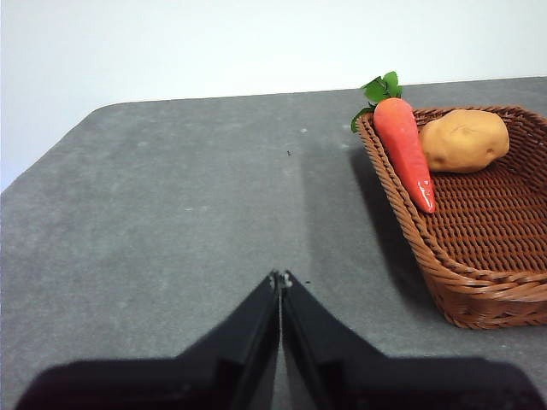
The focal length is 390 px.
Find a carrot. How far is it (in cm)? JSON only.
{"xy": [394, 119], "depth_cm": 39.0}
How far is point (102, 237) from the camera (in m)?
0.356
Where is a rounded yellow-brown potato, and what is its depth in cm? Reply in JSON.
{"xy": [462, 141], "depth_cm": 37.6}
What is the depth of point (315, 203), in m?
0.392
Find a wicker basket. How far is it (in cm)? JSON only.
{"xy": [479, 249], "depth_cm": 30.8}
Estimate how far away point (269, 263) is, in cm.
31.8
